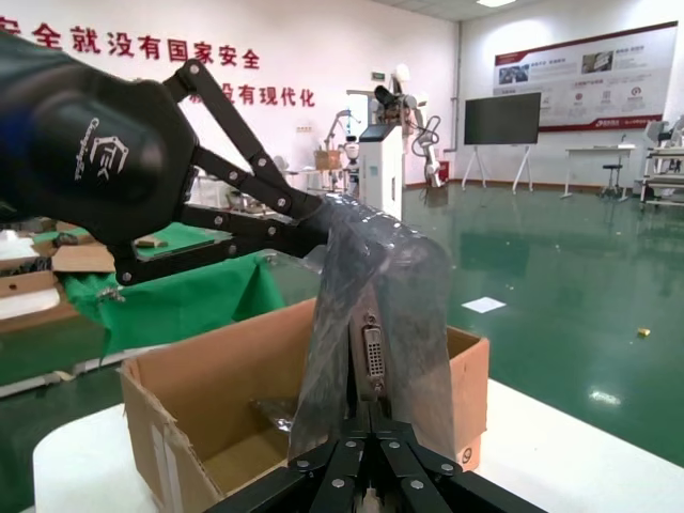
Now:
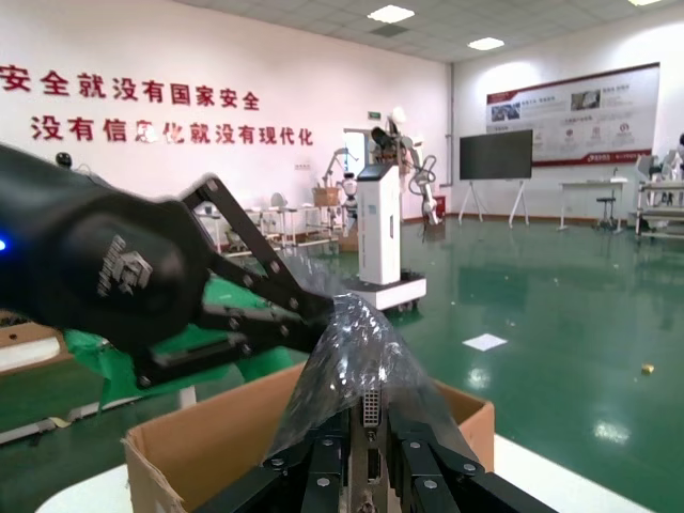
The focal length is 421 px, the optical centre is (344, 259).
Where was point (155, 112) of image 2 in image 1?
[152, 70]
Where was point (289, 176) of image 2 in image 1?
[290, 139]
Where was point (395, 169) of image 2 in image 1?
[399, 129]
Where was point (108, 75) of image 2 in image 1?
[102, 29]
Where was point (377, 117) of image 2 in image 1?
[381, 77]
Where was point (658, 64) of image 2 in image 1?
[676, 23]
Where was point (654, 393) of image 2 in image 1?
[648, 356]
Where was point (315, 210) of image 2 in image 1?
[317, 173]
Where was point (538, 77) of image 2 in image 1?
[549, 37]
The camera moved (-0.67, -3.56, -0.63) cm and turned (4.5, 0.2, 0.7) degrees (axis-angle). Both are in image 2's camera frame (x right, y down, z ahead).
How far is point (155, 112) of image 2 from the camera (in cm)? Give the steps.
In image 1: (152, 70)
Lens distortion: small
Corrected for the turn = (152, 70) rotated by (-4.5, -0.2, -0.7) degrees = (154, 110)
Shift in y = 110 - 112 = -2 px, too small to triangulate
Depth ≈ 560.7 cm
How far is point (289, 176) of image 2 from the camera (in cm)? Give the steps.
In image 1: (290, 139)
Lens distortion: small
Corrected for the turn = (290, 139) rotated by (-4.5, -0.2, -0.7) degrees = (288, 175)
Shift in x = 288 - 289 = -1 px, too small to triangulate
Depth ≈ 654.7 cm
